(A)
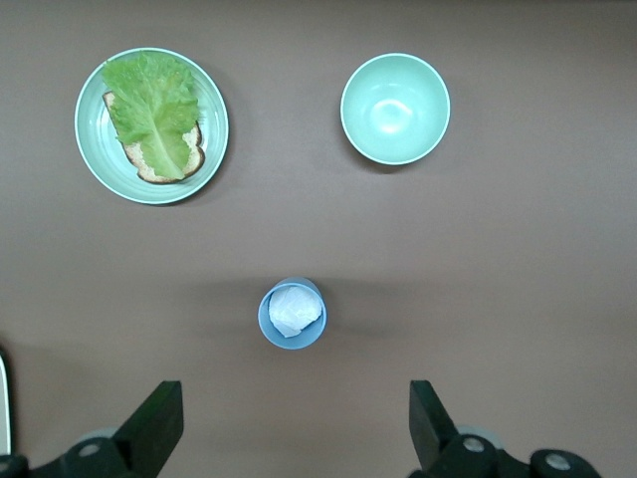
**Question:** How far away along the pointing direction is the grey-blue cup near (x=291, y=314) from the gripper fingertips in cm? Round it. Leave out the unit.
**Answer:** 33

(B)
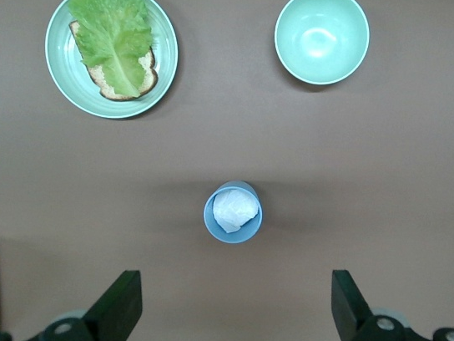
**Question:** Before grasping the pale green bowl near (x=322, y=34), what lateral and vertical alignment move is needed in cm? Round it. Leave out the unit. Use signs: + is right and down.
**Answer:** +11, -22

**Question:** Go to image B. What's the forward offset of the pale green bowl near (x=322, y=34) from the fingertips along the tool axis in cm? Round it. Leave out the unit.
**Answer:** 36

